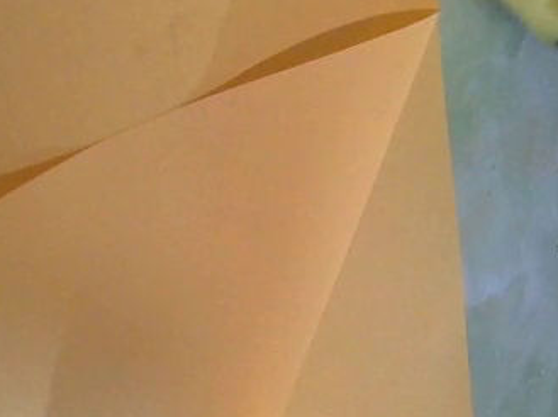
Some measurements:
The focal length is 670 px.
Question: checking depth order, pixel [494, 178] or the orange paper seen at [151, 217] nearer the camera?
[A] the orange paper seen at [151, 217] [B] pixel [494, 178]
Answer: A

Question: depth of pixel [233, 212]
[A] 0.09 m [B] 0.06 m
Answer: A

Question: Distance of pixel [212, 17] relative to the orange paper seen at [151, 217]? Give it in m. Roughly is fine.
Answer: 0.03 m

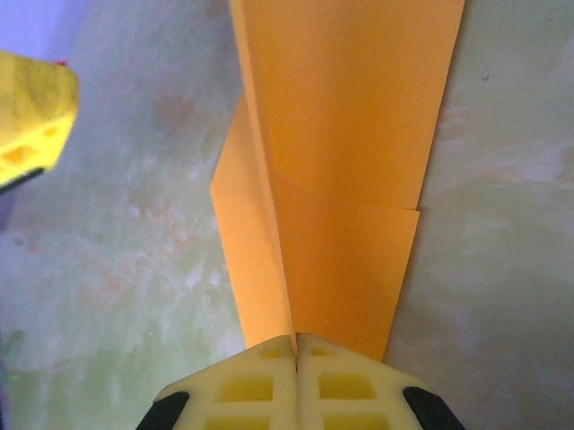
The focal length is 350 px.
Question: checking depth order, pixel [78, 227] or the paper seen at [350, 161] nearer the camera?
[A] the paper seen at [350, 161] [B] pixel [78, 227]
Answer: A

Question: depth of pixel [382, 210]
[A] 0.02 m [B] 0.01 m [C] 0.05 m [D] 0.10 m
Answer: D

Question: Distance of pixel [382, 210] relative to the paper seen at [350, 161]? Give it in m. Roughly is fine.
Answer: 0.02 m

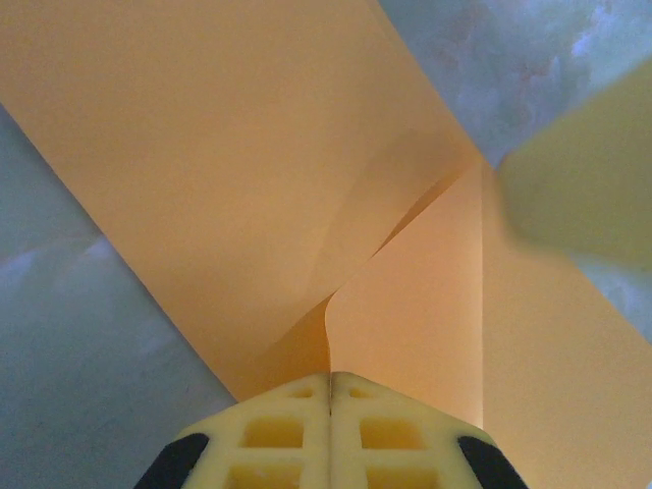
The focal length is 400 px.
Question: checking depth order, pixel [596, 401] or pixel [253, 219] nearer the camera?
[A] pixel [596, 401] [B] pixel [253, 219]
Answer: B

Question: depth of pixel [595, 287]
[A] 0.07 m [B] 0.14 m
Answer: B

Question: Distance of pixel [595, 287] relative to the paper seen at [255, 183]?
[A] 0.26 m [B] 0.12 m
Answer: B

